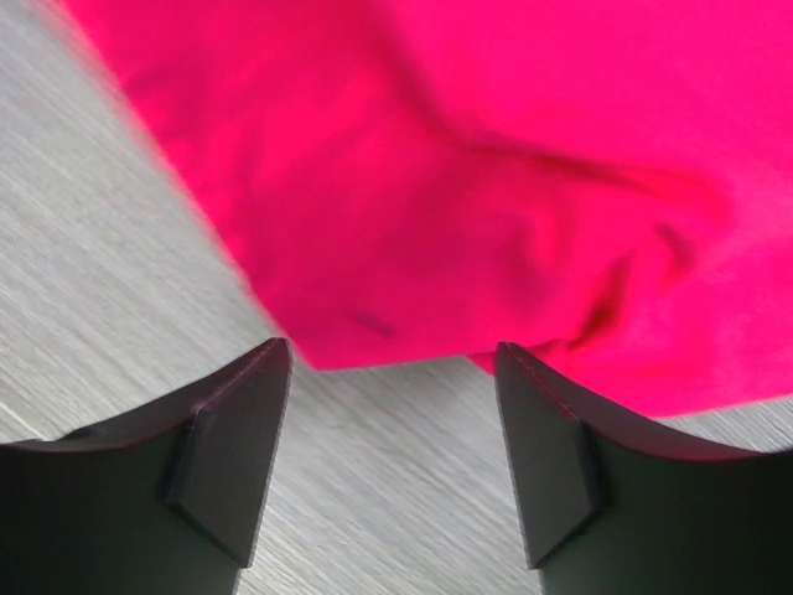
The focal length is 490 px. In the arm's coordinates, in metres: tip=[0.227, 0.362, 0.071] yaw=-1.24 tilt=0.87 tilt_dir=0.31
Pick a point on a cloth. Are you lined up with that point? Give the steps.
Cloth: at (430, 179)
Going straight down, the gripper lands at: (388, 340)
Error right in the picture ≈ 0.016 m
Error up in the picture ≈ 0.065 m
Picture right, in the arm's axes = (cos(yaw), sin(yaw)) = (cos(-1.24), sin(-1.24)) = (0.325, -0.946)
Picture up, in the arm's axes = (-sin(yaw), cos(yaw)) = (0.946, 0.325)
Move = error right × picture right + error up × picture up = 0.016 × (0.325, -0.946) + 0.065 × (0.946, 0.325) = (0.067, 0.006) m
New position = tip + move = (0.227, 0.362) + (0.067, 0.006) = (0.294, 0.368) m
Distance to move = √(0.067² + 0.006²) = 0.067 m
Lined up (within 0.02 m)? 0.067 ≥ 0.02, so no
